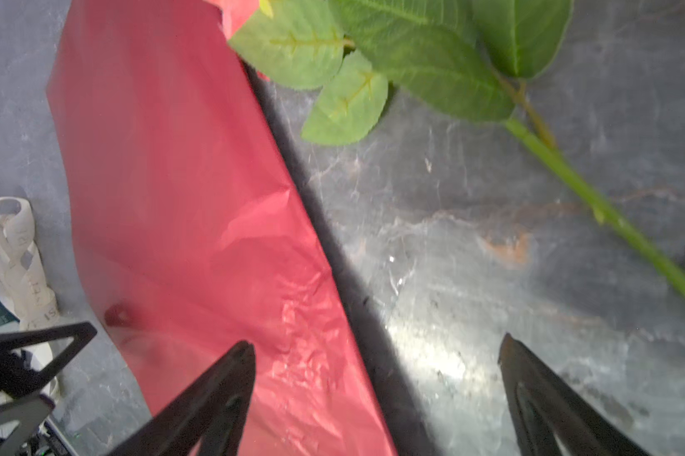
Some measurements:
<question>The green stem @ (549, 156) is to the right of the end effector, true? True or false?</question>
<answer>True.</answer>
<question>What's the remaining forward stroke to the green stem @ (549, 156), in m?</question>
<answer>0.041 metres.</answer>
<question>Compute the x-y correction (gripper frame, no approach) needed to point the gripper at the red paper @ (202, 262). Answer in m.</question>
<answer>Left: 0.125 metres, down: 0.044 metres.</answer>
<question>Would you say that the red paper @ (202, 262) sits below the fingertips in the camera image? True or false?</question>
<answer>False.</answer>
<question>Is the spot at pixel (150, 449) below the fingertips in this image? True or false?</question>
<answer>True.</answer>
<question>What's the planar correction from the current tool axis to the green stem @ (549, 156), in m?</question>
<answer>Right: 0.068 metres, up: 0.052 metres.</answer>
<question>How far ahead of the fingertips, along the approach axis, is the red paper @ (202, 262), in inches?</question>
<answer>4.0 inches.</answer>
